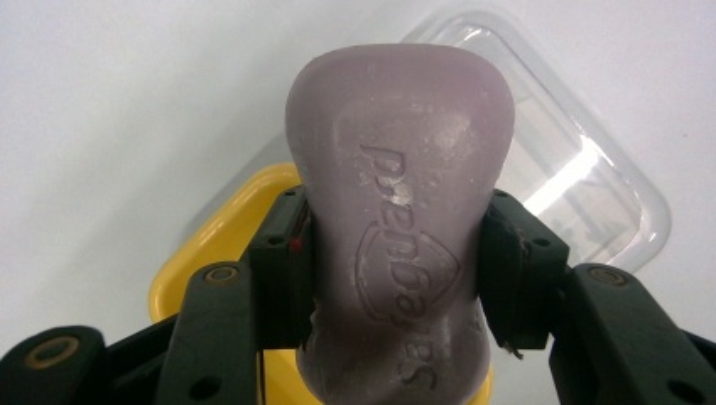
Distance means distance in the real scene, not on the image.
Tell me how far it is between the point at <416, 252> and the point at <556, 68>. Round it.

Estimated: 0.13 m.

How much distance separates the camera from the purple soap bar located at <399, 220>? Round it.

It's roughly 0.08 m from the lens.

Please report the distance between the lens and the point at <176, 71>. Round it.

0.17 m, roughly.

